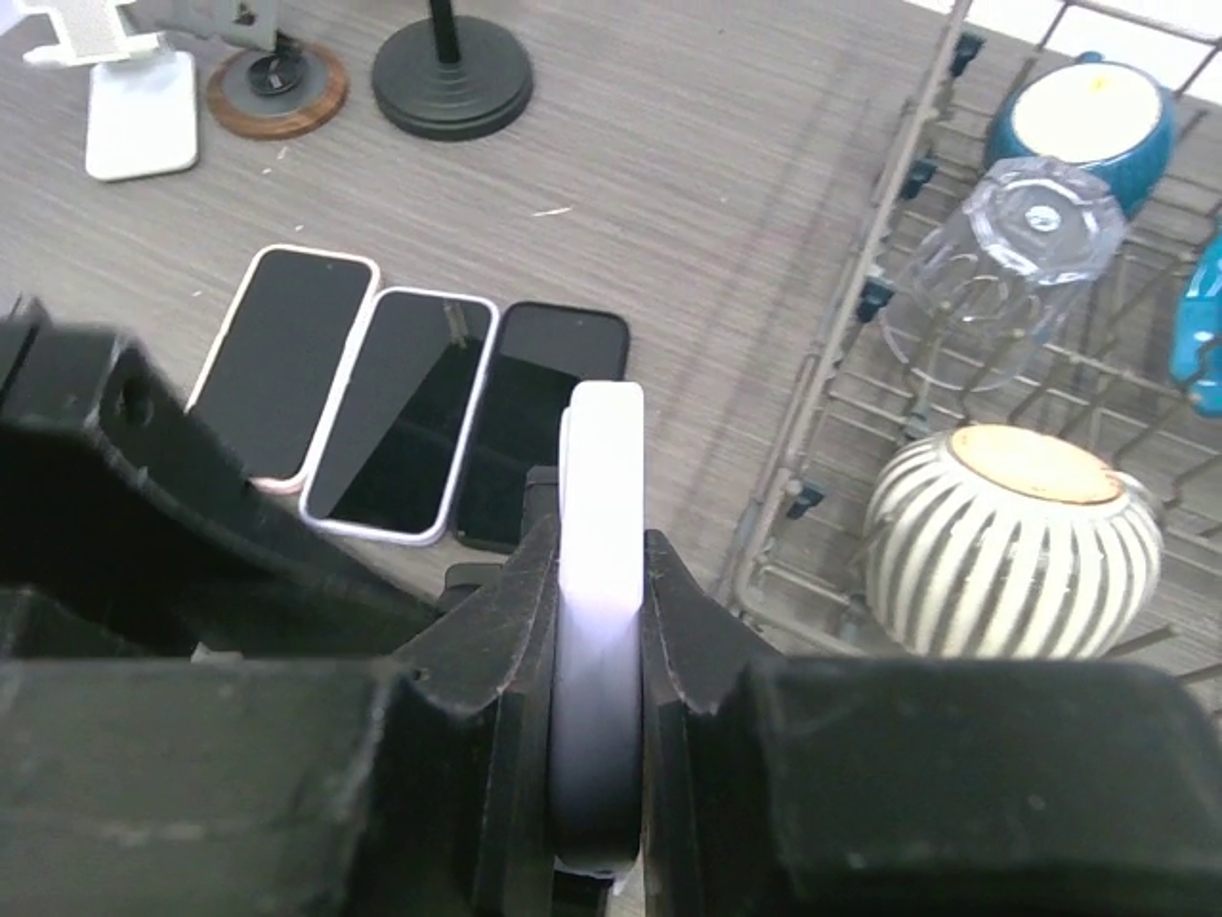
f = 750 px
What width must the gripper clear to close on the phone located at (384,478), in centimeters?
Best guess: 7.2 centimetres.

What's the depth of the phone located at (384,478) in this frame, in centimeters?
The camera is 38.2 centimetres from the phone located at (384,478).

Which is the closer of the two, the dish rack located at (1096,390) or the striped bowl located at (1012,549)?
That's the striped bowl.

